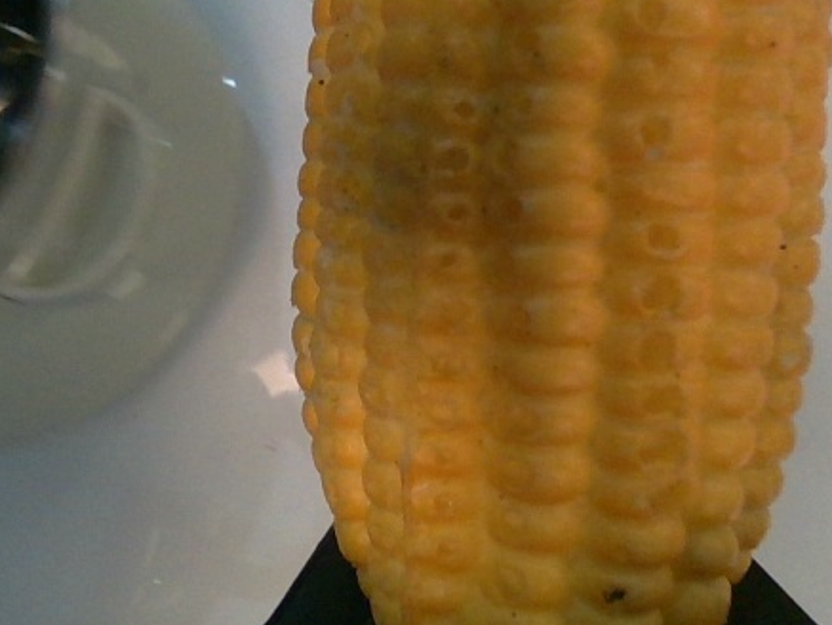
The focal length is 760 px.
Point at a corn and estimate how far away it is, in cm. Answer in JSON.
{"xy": [562, 172], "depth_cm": 6.1}
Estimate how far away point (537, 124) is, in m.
0.061
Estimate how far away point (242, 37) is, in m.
0.356
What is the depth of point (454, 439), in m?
0.064
